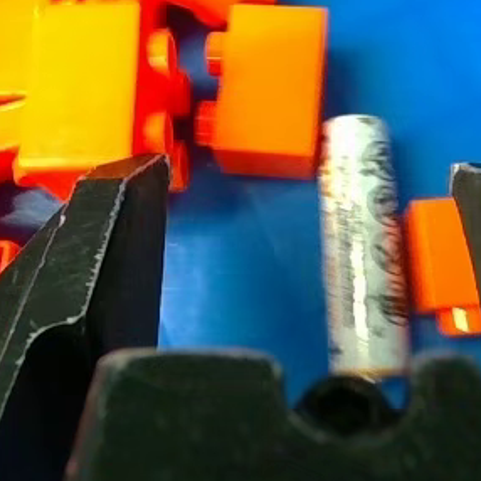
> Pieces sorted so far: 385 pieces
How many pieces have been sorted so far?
So far, 385 pieces have been sorted.
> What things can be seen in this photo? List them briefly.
Orange and yellow toy bricks, a silver cylinder with lettering, black gripper parts, a blue surface
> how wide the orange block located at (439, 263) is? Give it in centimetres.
1.1
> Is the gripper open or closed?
It is open.
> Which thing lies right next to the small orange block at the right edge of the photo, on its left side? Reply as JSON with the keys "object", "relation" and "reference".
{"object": "silver cylinder with dark lettering", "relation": "next to", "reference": "small orange block"}
